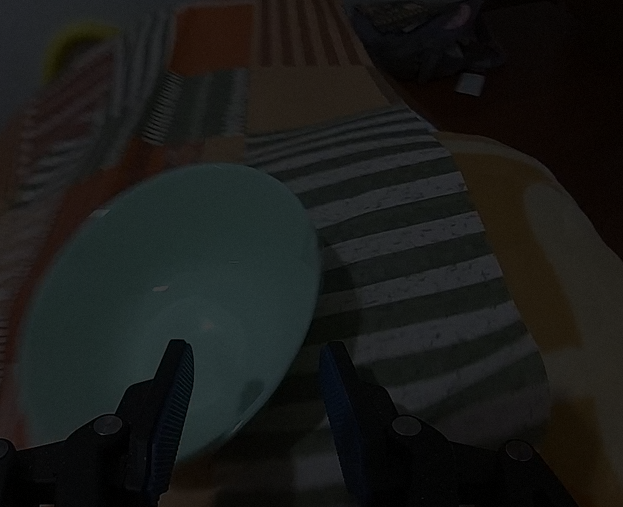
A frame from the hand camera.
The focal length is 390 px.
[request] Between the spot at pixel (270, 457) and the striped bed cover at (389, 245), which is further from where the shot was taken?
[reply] I think the striped bed cover at (389, 245).
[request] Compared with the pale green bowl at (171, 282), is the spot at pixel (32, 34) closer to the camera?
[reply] No
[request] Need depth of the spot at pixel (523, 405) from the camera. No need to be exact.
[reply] Approximately 13cm.
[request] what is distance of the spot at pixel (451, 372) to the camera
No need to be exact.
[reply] About 14cm.
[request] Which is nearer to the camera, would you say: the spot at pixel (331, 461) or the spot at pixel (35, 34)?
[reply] The nearer one is the spot at pixel (331, 461).
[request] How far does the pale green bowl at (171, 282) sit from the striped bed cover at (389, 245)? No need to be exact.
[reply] Somewhere around 12cm.
